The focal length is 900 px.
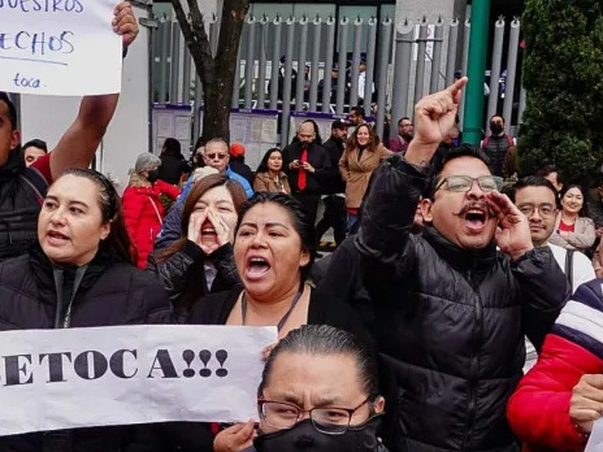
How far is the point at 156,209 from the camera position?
21.2 ft

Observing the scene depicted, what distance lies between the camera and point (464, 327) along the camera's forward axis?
2.81 metres

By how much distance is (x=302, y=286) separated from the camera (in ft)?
9.51

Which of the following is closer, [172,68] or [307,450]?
[307,450]

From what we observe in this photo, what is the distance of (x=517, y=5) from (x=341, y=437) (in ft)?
69.9

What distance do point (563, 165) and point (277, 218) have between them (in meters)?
10.1

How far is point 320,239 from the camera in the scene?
1218 centimetres

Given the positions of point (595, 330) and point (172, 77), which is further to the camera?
point (172, 77)

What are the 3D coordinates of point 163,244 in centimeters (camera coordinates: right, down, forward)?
(-69, 9, 447)

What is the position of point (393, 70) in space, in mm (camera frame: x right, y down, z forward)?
(1401, -2370, 14063)

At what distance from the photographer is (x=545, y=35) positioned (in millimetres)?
12437

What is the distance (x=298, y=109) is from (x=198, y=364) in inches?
477

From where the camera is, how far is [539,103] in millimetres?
12340

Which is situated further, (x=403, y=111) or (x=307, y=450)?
(x=403, y=111)

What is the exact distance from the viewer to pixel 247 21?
1507cm

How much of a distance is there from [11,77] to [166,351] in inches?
47.9

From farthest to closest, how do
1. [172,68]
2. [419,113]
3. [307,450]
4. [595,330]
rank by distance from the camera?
[172,68] → [419,113] → [595,330] → [307,450]

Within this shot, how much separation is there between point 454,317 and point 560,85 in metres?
10.1

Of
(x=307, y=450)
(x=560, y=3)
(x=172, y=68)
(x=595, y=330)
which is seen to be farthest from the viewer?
(x=172, y=68)

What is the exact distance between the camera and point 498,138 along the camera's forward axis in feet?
41.9

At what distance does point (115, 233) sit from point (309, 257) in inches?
24.8

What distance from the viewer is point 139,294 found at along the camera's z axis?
279cm

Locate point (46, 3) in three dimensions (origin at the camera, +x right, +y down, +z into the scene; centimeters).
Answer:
(-91, -79, 327)
